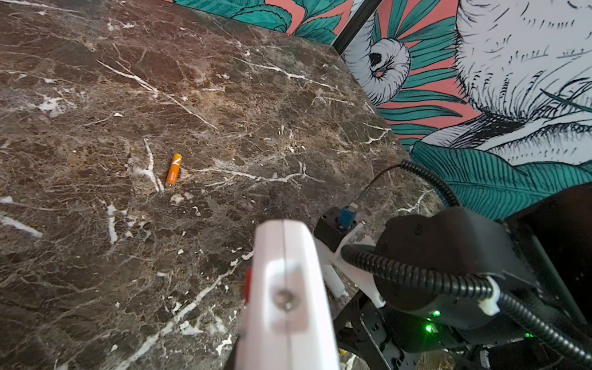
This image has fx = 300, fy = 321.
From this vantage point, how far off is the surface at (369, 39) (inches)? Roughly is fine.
35
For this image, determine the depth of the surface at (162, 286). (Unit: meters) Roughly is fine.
0.28
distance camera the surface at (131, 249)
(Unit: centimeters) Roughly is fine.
28
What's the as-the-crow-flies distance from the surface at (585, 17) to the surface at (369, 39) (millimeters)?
457
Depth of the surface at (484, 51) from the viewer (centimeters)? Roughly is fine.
70
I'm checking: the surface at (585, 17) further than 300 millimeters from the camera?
yes
